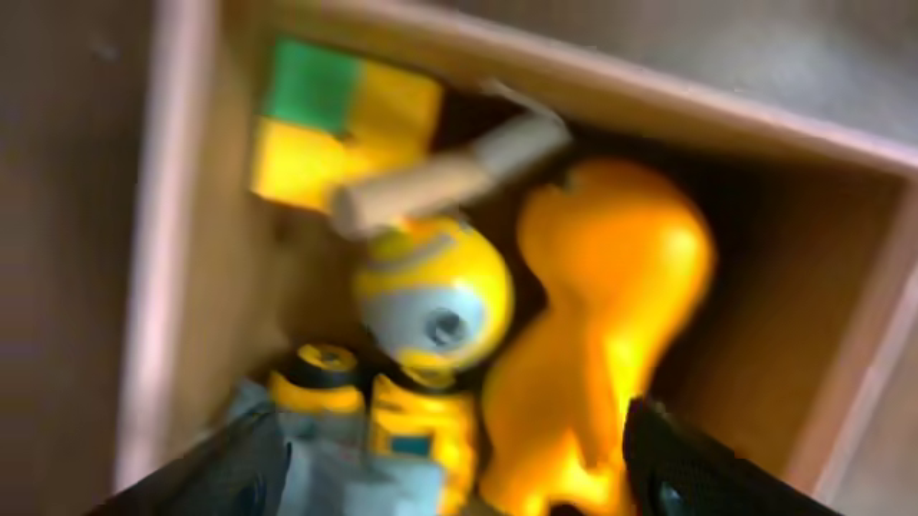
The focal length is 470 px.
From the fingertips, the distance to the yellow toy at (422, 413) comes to 83mm.
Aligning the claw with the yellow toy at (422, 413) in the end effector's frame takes 14mm left and 56mm down.
